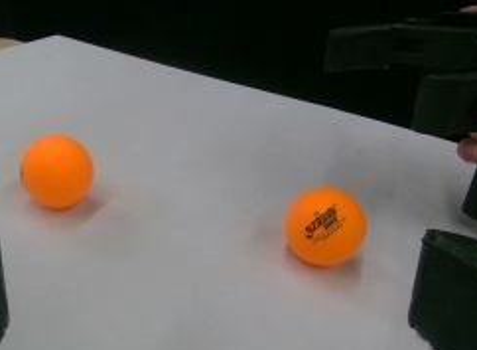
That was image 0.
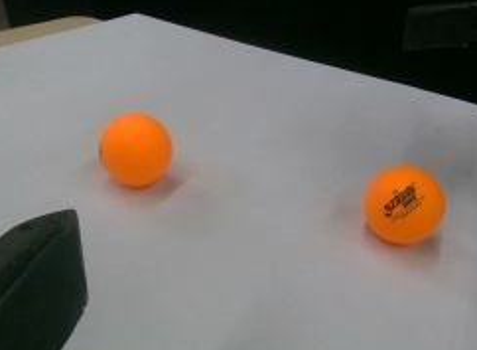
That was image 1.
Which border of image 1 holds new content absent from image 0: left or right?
left
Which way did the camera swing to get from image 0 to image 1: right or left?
left
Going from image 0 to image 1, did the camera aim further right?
no
